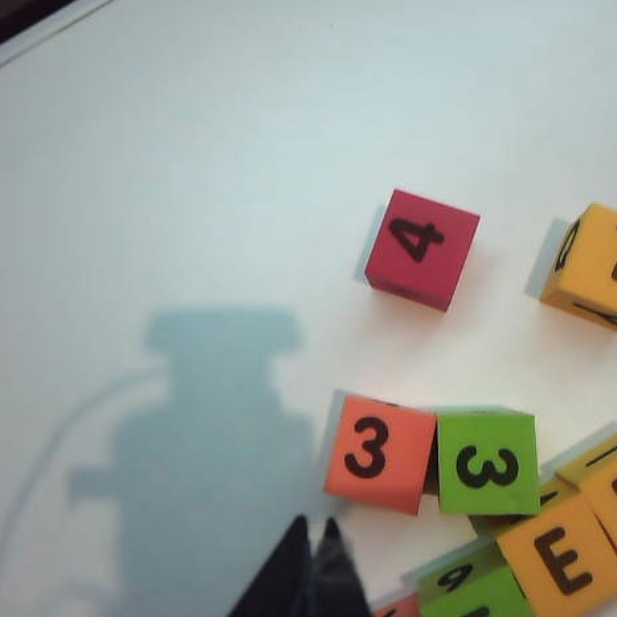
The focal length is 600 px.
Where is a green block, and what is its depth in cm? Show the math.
Pixel: (486, 448)
Opposite edges: (486, 412), (490, 514)
Size in pixels = sqrt((490 - 486)^2 + (514 - 412)^2) = 102 px
Physical size ≈ 5.1 cm
Depth = focal length * physical size / size in pixels = 600 * 5.1 / 102 = 30.0 cm
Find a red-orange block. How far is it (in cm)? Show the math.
Pixel: (383, 441)
Opposite edges: (370, 502), (392, 406)
Size in pixels = sqrt((392 - 370)^2 + (502 - 406)^2) = 98 px
Physical size ≈ 5.1 cm
Depth = focal length * physical size / size in pixels = 600 * 5.1 / 98 = 31.2 cm
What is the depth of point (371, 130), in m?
0.393
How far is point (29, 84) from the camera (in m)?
0.414
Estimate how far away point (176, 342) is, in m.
0.383
